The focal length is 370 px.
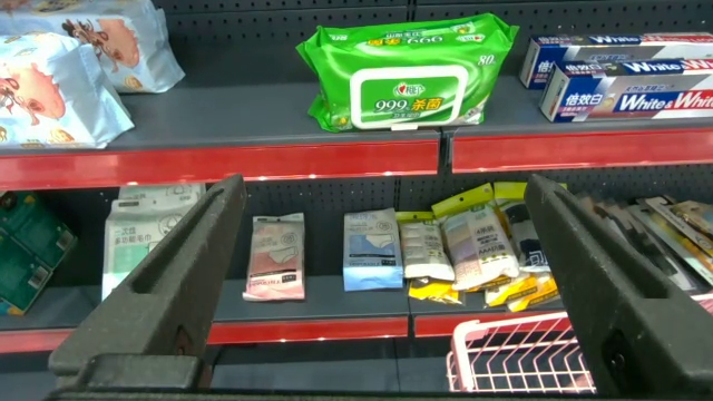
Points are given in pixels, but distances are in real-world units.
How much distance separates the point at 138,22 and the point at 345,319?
0.553m

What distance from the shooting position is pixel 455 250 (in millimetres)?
732

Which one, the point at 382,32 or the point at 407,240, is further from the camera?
the point at 407,240

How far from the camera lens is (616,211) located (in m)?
0.803

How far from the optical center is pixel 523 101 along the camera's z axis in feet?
1.411

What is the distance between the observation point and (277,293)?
2.298 feet

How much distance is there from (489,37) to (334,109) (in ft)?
0.520

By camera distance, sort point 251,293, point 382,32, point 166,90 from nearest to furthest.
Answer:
point 382,32
point 166,90
point 251,293

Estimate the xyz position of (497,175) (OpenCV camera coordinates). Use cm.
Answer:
(31.5, -5.4, 79.8)

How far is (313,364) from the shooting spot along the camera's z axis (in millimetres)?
993

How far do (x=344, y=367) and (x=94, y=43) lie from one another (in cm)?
88.6

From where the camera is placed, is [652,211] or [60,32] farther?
[652,211]

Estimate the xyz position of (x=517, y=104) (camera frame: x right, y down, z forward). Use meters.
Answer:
(0.192, -0.112, 0.426)

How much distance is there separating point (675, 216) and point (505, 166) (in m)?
0.667

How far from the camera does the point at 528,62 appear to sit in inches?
17.79

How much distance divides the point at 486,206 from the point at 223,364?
0.802 metres

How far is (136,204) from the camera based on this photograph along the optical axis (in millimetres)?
761

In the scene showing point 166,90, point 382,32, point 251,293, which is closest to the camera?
point 382,32

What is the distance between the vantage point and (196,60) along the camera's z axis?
556 millimetres

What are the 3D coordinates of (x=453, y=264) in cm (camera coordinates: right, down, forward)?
(19.5, 12.3, 70.8)

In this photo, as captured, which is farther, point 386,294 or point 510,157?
point 386,294

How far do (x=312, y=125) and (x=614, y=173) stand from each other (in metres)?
0.740

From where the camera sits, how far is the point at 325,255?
78.4 centimetres
